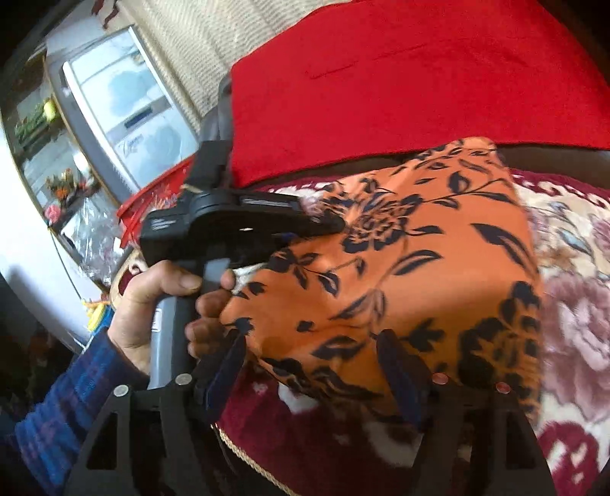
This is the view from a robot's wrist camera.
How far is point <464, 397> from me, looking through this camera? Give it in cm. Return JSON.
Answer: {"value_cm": 6}
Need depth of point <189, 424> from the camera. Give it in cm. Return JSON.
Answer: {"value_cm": 5}
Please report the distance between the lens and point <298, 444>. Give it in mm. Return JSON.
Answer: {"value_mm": 130}
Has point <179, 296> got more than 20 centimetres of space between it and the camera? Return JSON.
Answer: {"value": false}
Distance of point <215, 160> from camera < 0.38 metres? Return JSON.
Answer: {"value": true}
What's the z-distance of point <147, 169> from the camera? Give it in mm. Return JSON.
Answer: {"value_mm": 881}
